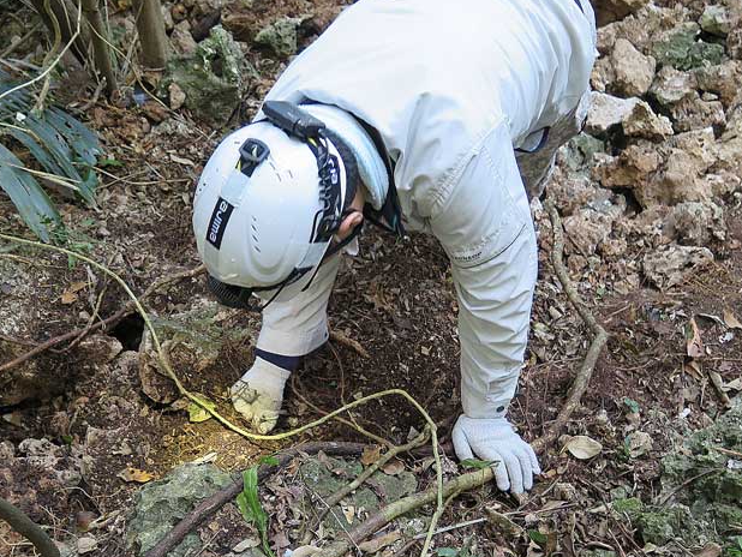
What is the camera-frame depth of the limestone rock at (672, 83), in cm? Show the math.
Opposite edges: (649, 90), (695, 89)
Actual size across the line of sight: about 24.2 cm
Size in pixels = sqrt((695 - 649)^2 + (90 - 89)^2) = 46 px
Focal length: about 680 px
Distance from the camera = focal length * actual size / size in pixels = 680 * 24.2 / 46 = 357.7 cm
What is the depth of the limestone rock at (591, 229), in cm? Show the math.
Opposite edges: (608, 216), (578, 251)
Actual size across the line of sight: about 21.1 cm
Size in pixels = sqrt((608 - 578)^2 + (251 - 216)^2) = 46 px
Distance from the camera = focal length * actual size / size in pixels = 680 * 21.1 / 46 = 311.9 cm
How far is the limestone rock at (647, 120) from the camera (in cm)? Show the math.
Opposite edges: (621, 124), (672, 124)
Actual size across the line of sight: about 25.4 cm
Size in pixels = 672 - 621 = 51 px
Distance from the camera = focal length * actual size / size in pixels = 680 * 25.4 / 51 = 338.7 cm
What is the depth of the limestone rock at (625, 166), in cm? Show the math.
Opposite edges: (603, 185), (657, 149)
Actual size across the line of sight: about 31.4 cm
Size in pixels = sqrt((657 - 603)^2 + (185 - 149)^2) = 65 px
Distance from the camera = focal length * actual size / size in pixels = 680 * 31.4 / 65 = 328.5 cm
